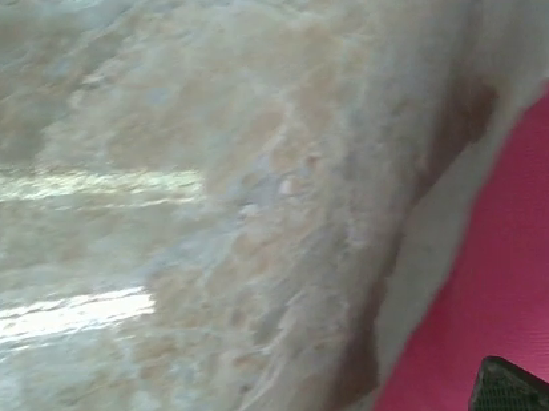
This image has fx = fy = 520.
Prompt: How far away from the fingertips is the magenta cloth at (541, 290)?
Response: It's 4.6 inches.

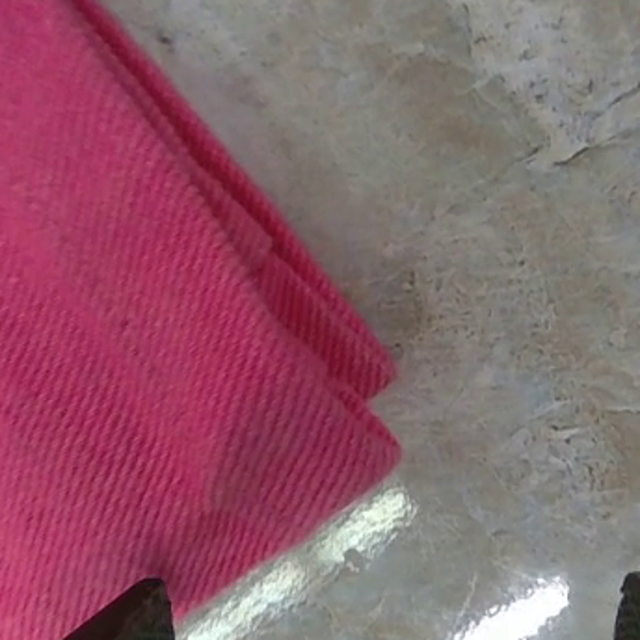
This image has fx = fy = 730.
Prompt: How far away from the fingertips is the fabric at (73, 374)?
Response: It's 2.1 inches.

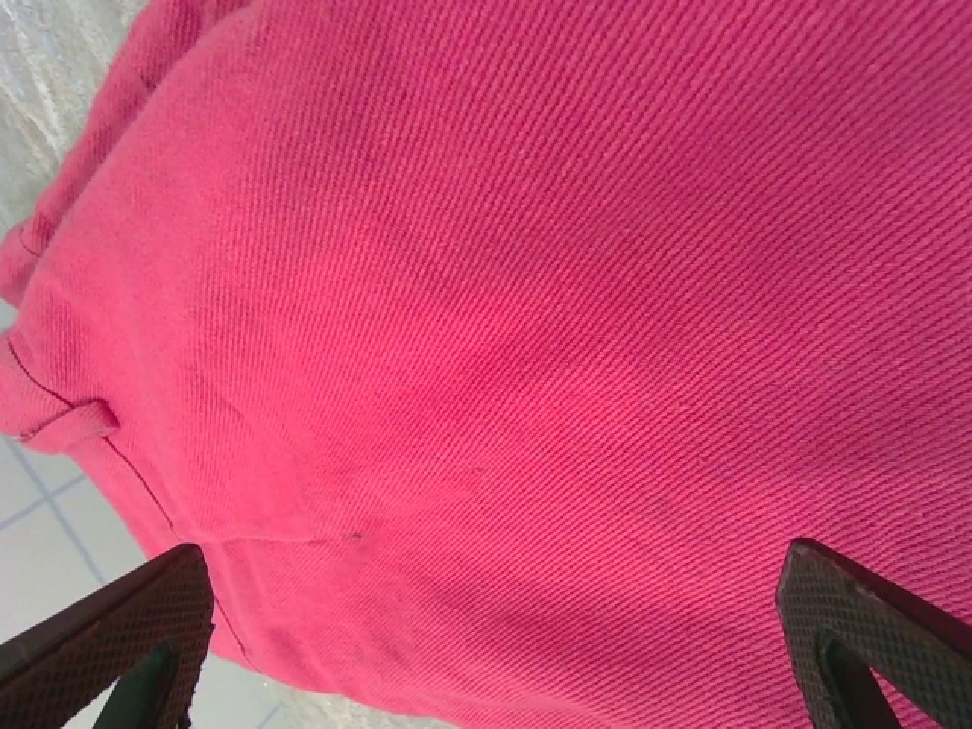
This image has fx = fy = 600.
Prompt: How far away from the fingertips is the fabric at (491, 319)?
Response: It's 2.0 inches.

